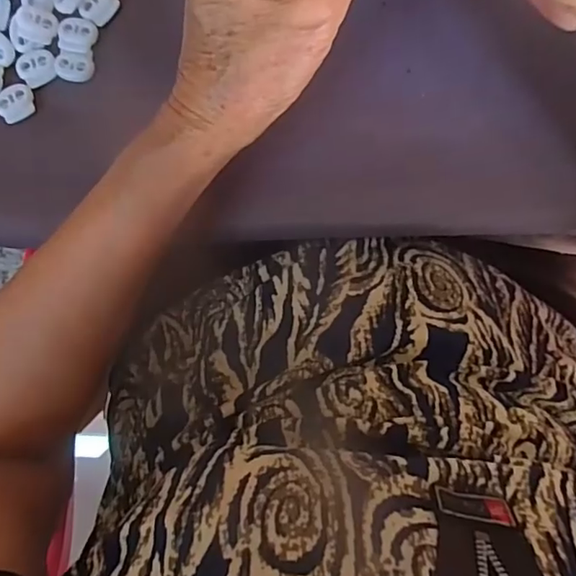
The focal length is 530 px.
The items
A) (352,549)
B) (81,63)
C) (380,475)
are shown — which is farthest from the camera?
(81,63)

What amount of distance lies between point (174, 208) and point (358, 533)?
146mm

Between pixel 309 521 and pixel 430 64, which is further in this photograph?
pixel 430 64

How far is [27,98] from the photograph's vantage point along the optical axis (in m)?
0.282

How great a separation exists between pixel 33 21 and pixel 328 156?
0.594ft

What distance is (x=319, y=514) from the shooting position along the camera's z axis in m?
0.185

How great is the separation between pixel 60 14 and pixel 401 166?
0.690 feet

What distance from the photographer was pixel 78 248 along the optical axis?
0.778 ft

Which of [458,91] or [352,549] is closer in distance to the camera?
[352,549]

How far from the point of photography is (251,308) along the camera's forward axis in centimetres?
30.2

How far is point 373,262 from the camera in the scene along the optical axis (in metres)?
0.305

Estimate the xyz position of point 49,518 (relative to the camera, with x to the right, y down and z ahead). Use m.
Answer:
(-0.123, 0.118, 0.275)

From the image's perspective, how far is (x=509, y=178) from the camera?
11.55 inches

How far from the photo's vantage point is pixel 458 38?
0.914 ft

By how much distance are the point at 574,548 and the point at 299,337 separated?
135mm

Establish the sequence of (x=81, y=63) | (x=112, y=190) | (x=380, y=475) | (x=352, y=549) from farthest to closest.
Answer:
(x=81, y=63) > (x=112, y=190) > (x=380, y=475) > (x=352, y=549)

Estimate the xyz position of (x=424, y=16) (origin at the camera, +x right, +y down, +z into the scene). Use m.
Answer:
(0.072, -0.145, 0.279)

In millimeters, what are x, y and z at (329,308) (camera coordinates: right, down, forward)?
(21, 10, 287)

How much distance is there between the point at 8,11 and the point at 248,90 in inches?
7.16

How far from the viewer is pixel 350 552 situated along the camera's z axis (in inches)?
6.95

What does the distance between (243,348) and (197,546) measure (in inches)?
4.68

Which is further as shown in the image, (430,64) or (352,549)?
(430,64)

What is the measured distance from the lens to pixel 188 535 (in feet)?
0.602
